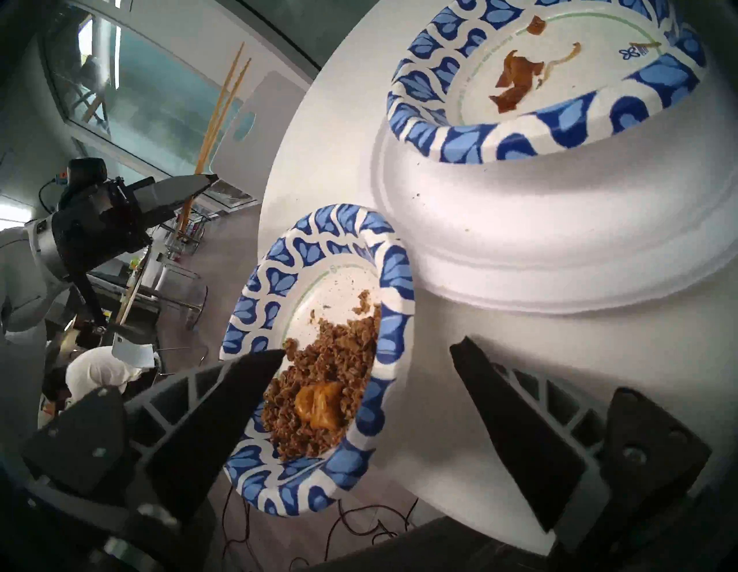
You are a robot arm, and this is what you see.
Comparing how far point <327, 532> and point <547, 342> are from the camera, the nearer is point <547, 342>.
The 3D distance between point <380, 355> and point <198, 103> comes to two hundred seventeen centimetres.
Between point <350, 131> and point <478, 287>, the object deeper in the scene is point <350, 131>.
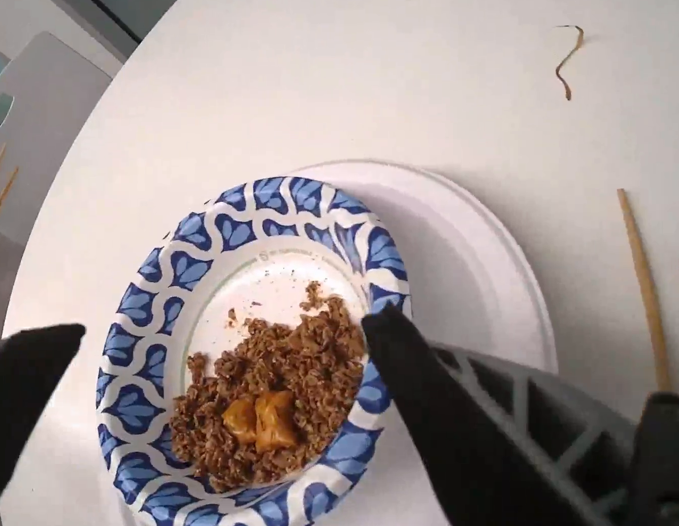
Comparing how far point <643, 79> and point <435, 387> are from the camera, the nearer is point <435, 387>.
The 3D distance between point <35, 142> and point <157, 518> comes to one hundred one centimetres.
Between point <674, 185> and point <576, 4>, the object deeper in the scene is point <576, 4>.
